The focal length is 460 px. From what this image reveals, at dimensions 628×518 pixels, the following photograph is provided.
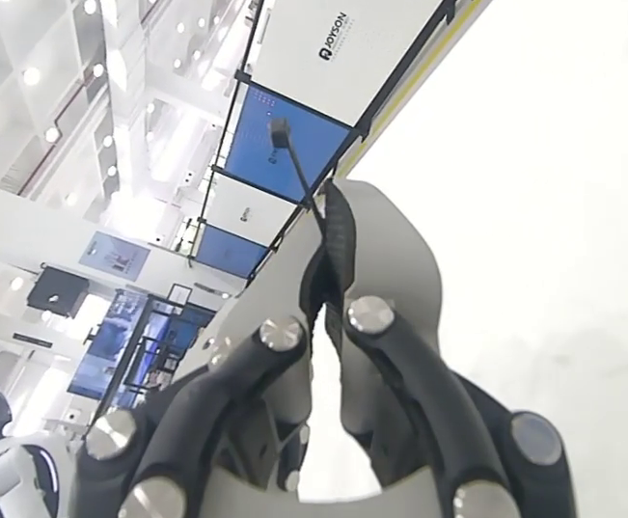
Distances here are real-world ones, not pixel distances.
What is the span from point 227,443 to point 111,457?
1.9 centimetres

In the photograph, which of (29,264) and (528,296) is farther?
(29,264)

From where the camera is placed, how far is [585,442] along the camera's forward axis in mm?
180

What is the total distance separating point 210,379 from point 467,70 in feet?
1.413

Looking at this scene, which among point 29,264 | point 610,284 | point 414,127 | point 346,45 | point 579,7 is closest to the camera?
point 610,284

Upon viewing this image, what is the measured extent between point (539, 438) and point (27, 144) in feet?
25.096

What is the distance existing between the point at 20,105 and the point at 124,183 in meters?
1.700

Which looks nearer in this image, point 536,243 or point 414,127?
point 536,243

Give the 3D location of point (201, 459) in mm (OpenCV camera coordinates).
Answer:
(-17, 30, 71)

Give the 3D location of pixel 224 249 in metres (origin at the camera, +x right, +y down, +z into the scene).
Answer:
(-0.988, -0.165, 5.167)

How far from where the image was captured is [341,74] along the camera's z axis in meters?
2.739

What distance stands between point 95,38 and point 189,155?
2.272 meters

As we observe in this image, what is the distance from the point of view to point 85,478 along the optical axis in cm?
7.3

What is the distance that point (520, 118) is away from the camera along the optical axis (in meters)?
0.300

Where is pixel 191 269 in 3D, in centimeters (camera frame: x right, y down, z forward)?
(-140.8, 7.3, 533.0)

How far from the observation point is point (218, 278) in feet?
17.735

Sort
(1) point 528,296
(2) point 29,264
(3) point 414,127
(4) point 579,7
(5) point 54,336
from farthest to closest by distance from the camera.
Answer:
(5) point 54,336 > (2) point 29,264 > (3) point 414,127 > (4) point 579,7 > (1) point 528,296

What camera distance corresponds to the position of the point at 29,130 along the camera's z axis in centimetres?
625.6

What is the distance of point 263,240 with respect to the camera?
4.825 metres

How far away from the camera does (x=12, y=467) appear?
1.400 meters

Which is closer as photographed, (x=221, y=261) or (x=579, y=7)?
(x=579, y=7)

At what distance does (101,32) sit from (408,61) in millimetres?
5916

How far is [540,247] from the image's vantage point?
0.242 meters
